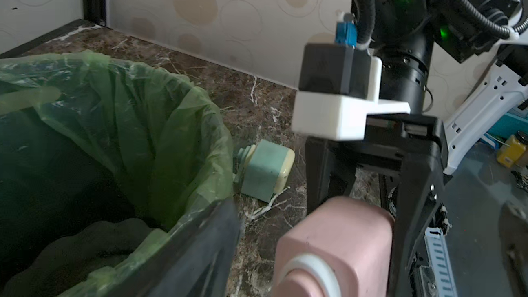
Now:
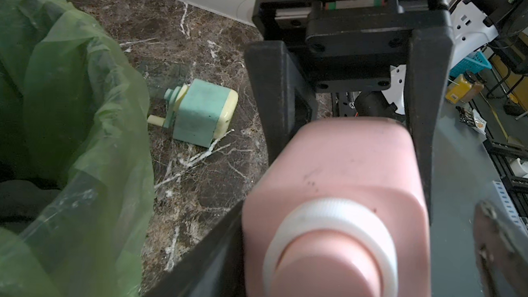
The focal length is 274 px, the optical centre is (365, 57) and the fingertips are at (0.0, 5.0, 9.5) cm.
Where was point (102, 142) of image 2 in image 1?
[211, 178]
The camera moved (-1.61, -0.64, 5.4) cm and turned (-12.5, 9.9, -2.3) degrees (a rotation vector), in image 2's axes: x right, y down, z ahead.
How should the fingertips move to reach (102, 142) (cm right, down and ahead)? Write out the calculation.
Same point in image 1: (211, 178)
Lens distortion: small
Without the rotation = (211, 178) rotated by (12.5, -9.9, 2.3) degrees = (152, 114)
Shift in x = 152 - 102 = 50 px
Pixels from centre = 152 - 365 = -213 px
Depth = (focal length * move right - pixels from centre * move ahead) / shift = (274 * (-1.61) - (-213) * 5.4) / 50 = (-441.14 - (-1150.2)) / 50 = 709.06 / 50 = 14.2 cm
Right of the camera ≈ -13.7 cm
Down from the camera ≈ 4.1 cm
Offset = (right, down, depth) - fingertips = (-13.7, 4.1, 14.2) - (0.0, 5.0, 9.5) = (-13.7, -0.9, 4.7) cm
Between the fingers? no
